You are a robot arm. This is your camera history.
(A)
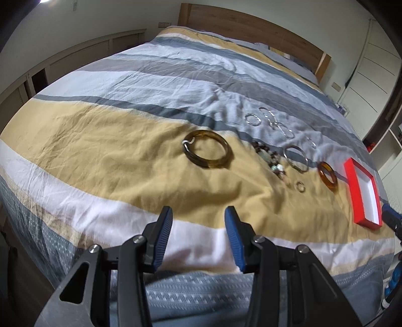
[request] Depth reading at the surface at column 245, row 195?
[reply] 7.8 inches
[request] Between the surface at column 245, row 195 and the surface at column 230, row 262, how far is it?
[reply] 3.5 inches
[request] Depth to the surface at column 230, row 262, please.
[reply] 6.2 inches
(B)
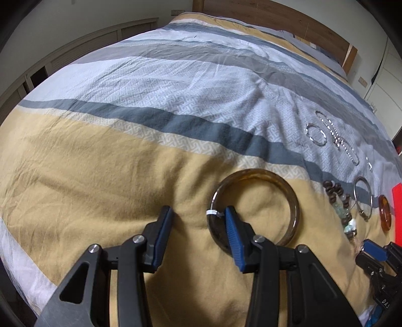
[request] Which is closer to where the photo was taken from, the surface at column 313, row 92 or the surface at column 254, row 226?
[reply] the surface at column 254, row 226
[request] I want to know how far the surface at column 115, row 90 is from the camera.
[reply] 6.8 inches
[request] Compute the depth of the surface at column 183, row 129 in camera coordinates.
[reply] 5.6 inches
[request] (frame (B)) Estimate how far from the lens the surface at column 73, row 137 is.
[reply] 4.9 inches
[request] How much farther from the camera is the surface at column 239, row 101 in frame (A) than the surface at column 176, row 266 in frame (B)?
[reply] 10.8 inches
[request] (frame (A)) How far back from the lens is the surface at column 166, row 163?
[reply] 8.3 inches
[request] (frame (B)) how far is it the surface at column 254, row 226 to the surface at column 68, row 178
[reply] 6.4 inches
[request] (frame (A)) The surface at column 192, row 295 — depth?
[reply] 4.4 inches
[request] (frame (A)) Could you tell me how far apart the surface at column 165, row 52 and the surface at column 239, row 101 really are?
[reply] 22.3 inches
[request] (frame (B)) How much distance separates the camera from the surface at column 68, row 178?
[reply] 4.1 inches
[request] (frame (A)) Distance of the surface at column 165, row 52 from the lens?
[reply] 24.0 inches
